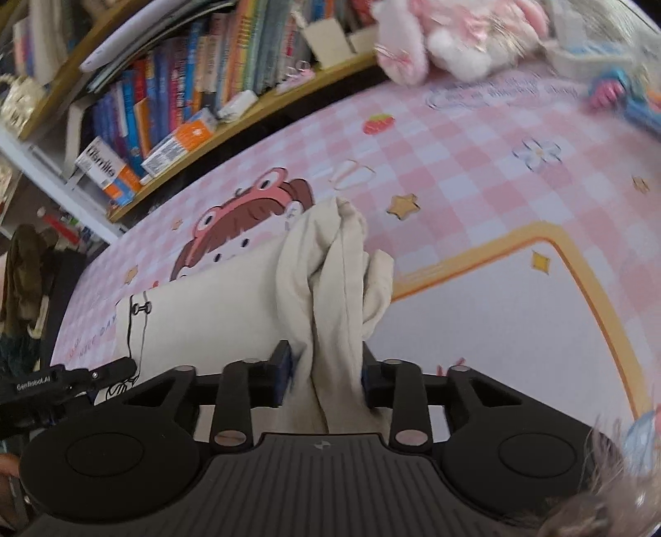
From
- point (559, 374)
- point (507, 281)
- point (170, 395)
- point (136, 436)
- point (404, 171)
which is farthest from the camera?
point (404, 171)

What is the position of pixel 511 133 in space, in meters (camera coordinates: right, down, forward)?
(0.165, -0.122, 0.207)

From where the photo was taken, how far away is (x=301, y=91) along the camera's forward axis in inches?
15.00

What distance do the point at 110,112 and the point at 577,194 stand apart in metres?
0.669

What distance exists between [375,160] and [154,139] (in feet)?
1.441

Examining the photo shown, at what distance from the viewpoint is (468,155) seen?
0.712ft

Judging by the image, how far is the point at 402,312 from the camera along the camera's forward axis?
0.586 ft

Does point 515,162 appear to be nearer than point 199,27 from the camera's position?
Yes

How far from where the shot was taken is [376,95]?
13.39 inches

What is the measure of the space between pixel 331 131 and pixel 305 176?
79 millimetres

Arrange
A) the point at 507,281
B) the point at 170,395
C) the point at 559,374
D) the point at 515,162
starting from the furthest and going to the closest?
the point at 515,162, the point at 507,281, the point at 559,374, the point at 170,395

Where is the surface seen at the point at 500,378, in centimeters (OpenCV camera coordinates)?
(9.1, 5.2, 13.1)

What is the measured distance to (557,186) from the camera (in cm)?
16.3

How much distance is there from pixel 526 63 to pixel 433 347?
1.205ft

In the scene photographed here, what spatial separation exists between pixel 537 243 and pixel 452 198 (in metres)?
0.072

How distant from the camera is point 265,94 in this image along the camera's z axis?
1.409 feet

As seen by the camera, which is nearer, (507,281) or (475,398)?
(475,398)

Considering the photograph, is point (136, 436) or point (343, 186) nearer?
point (136, 436)

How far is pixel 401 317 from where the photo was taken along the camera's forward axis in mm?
177

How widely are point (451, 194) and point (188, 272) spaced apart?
0.889ft

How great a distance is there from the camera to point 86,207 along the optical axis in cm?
48.1

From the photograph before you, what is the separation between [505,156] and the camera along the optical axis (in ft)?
0.653

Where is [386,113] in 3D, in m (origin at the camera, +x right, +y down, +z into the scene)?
(0.075, -0.181, 0.306)
